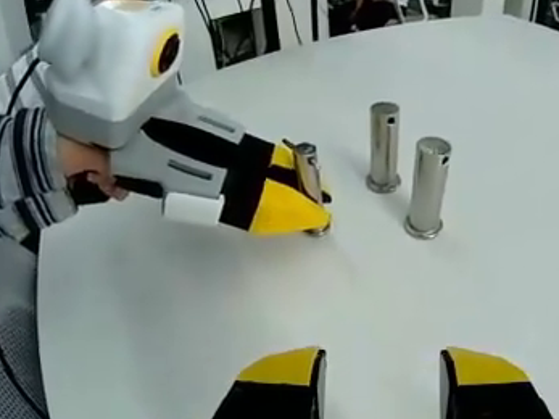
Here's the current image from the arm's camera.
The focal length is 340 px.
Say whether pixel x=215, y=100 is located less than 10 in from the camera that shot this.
Nope
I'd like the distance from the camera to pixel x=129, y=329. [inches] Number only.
7.5
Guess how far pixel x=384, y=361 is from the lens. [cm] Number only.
15.1
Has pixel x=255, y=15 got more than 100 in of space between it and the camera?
Nope
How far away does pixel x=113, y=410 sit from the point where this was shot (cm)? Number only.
15.2
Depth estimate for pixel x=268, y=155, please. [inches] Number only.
8.4
